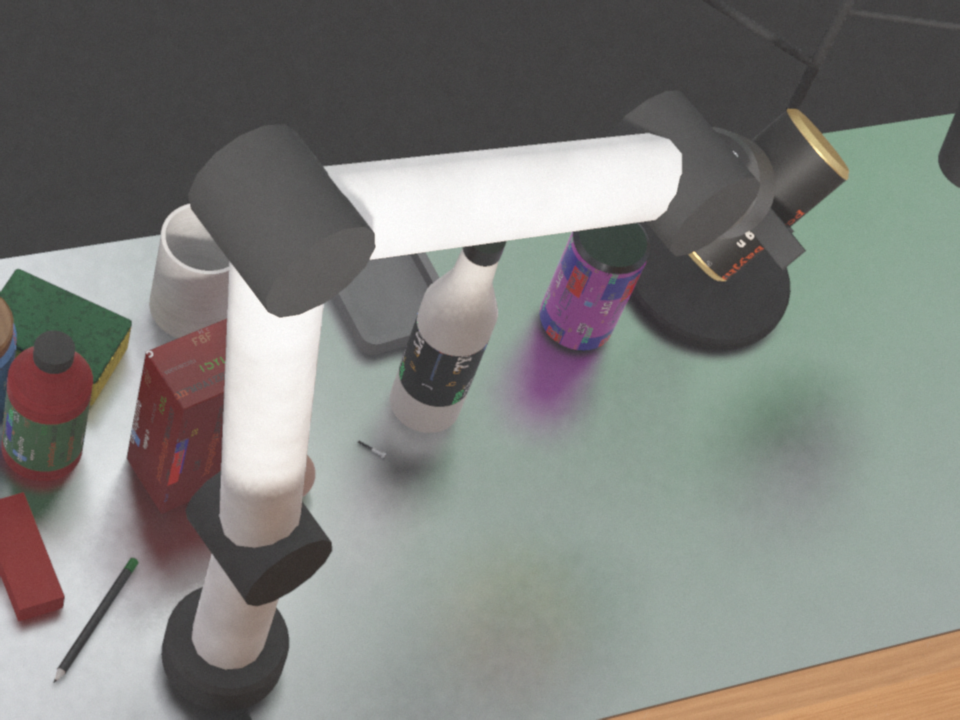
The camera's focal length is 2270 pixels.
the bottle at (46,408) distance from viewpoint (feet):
5.5
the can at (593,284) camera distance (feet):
6.1
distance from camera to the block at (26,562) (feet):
5.6
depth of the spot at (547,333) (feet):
6.4
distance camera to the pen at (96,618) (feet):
5.6
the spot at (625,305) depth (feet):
6.3
